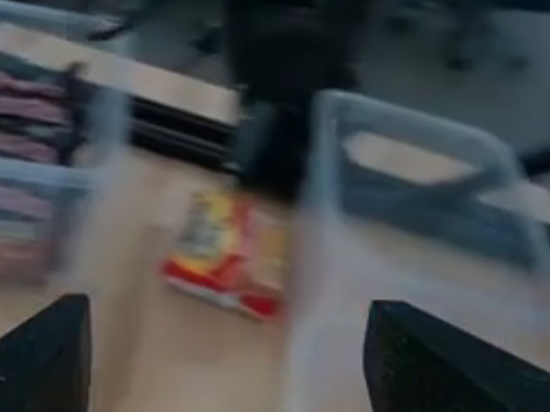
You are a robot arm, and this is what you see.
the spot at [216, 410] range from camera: 55.0 centimetres
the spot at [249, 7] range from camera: 54.3 centimetres
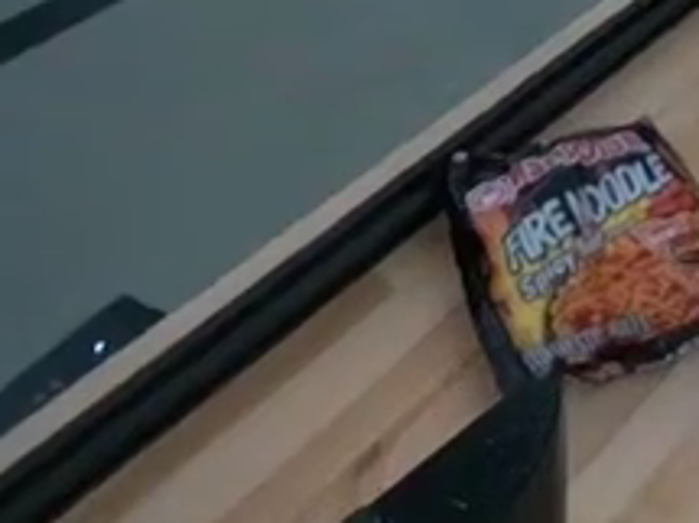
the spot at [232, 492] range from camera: 42.8 centimetres
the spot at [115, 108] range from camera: 165.4 centimetres
